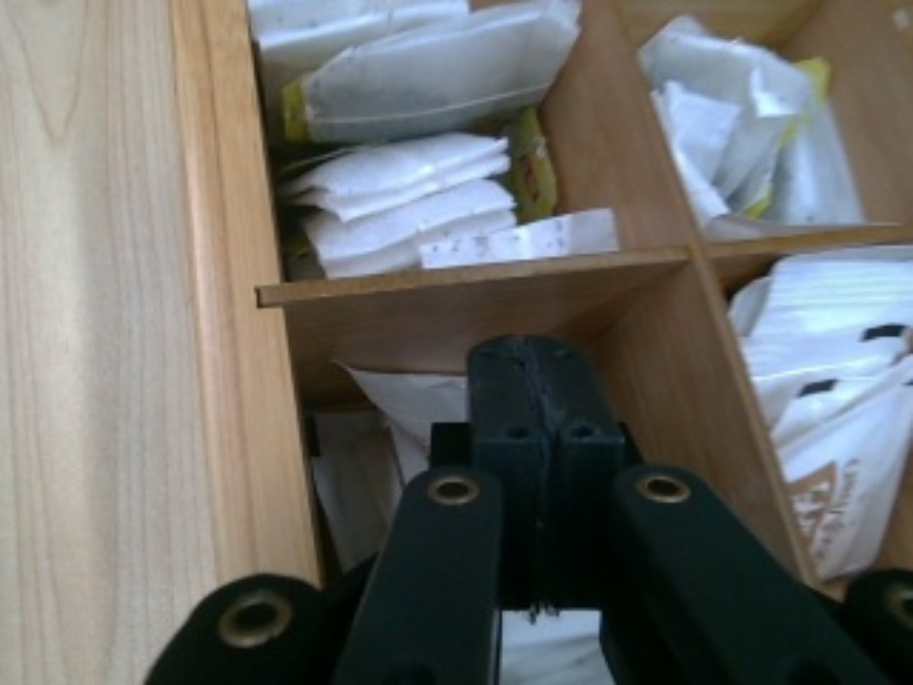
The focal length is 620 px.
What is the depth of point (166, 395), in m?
0.15
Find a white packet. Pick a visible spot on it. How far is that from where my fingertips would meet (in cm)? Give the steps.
Where the fingertips would meet: at (518, 378), depth ~ 11.2 cm
White packet: at (574, 235), depth ~ 12.3 cm
Ahead = object depth - fingertip depth = 12.3 - 11.2 = 1.1 cm
Right of the fingertips ~ 1.2 cm
Down from the fingertips ~ -2.8 cm
Distance = sqrt(ahead**2 + right**2 + down**2) = sqrt(1.1**2 + 1.2**2 + (-2.8)**2) = 3.2 cm
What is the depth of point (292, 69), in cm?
11.6
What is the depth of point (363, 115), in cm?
12.9
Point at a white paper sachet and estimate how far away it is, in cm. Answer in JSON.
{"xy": [845, 458], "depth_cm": 11.9}
